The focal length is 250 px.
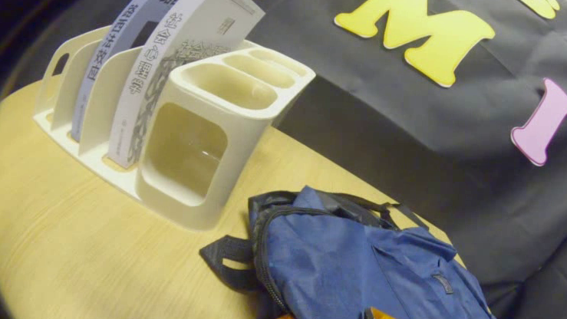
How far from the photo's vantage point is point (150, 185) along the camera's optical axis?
247mm

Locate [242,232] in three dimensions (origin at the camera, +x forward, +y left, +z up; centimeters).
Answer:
(28.2, 5.0, -9.3)

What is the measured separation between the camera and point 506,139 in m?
0.47

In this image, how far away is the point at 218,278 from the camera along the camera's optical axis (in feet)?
0.68

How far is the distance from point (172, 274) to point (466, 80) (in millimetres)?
726

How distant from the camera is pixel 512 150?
0.47 metres

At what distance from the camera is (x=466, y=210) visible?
568 millimetres

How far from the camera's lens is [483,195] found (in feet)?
1.75

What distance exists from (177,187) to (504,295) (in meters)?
0.99

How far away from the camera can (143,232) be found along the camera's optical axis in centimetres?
22.1

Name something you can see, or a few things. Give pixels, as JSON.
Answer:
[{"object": "schoolbag", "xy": [373, 276]}]

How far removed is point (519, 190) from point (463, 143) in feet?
0.81

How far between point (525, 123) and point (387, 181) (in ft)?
1.48

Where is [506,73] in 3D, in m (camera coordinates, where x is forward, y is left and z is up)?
(0.446, -0.549, 0.326)

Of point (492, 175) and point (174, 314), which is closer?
point (174, 314)

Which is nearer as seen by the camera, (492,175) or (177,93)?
(177,93)

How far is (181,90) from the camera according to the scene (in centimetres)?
19.5

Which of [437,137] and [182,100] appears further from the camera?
[437,137]
